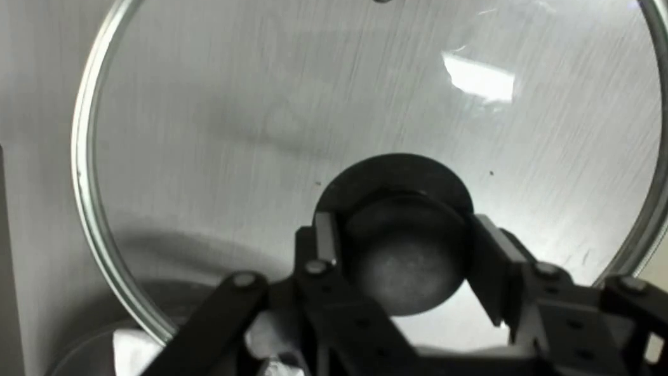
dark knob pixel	[404, 278]
